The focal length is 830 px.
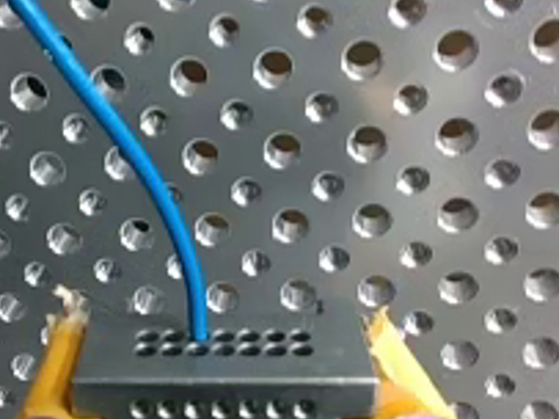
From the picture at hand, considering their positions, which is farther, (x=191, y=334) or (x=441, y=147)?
(x=441, y=147)

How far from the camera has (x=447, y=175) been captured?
20.1 cm

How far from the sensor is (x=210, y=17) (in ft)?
0.618

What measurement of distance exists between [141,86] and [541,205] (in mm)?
101

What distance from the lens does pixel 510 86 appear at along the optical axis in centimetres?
19.3

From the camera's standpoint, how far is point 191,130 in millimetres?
200

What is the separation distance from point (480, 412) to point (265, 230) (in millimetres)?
78

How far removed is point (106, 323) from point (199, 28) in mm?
90

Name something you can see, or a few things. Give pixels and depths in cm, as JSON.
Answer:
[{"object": "connector", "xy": [224, 354], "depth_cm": 11.7}]

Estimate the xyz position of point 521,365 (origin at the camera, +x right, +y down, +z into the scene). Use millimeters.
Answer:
(63, 41, 221)

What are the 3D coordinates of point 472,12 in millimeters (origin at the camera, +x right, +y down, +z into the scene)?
(41, -42, 185)

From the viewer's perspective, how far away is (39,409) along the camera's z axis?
111 millimetres

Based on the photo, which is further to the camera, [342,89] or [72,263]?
[72,263]

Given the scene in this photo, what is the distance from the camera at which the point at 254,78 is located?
0.635 feet

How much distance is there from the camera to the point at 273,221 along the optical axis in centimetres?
20.9

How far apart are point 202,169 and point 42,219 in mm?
45

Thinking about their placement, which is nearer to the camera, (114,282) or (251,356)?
(251,356)

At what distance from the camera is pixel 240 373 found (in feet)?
0.361
